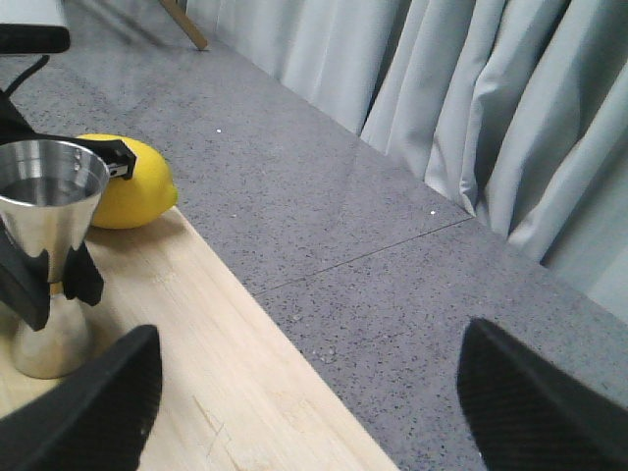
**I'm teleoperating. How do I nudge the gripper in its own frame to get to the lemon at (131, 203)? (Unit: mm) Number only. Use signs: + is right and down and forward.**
-122, 29, 211

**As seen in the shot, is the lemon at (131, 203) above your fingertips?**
yes

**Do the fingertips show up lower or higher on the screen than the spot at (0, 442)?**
higher

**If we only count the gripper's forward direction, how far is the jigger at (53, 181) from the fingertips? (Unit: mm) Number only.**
103

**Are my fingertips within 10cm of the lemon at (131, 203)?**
no

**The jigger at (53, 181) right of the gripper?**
no

